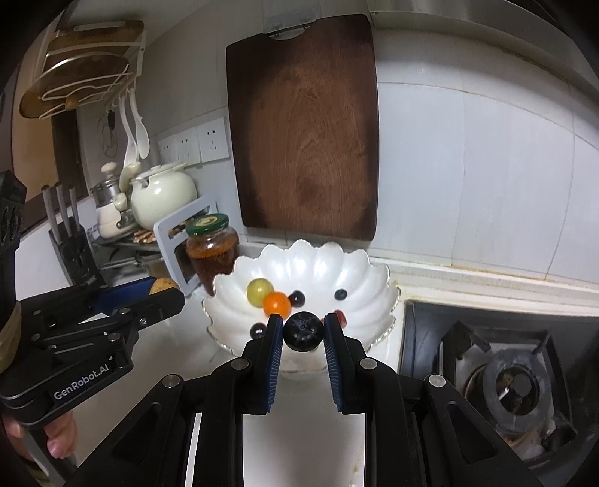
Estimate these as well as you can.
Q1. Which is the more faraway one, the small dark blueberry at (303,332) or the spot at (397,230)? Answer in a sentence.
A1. My answer is the spot at (397,230).

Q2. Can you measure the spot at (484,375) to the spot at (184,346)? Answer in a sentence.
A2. That's roughly 43 centimeters.

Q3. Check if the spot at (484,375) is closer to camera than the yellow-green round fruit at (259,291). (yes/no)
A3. yes

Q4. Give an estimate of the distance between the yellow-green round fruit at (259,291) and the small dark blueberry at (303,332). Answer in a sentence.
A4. It comes to 26 centimeters.

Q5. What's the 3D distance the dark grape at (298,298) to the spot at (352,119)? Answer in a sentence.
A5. The distance is about 29 centimeters.

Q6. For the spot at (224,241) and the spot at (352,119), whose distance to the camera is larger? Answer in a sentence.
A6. The spot at (224,241) lies farther out.

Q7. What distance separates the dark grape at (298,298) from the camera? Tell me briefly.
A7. Looks like 37 centimeters.

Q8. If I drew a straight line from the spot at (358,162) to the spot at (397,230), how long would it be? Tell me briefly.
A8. approx 14 centimeters

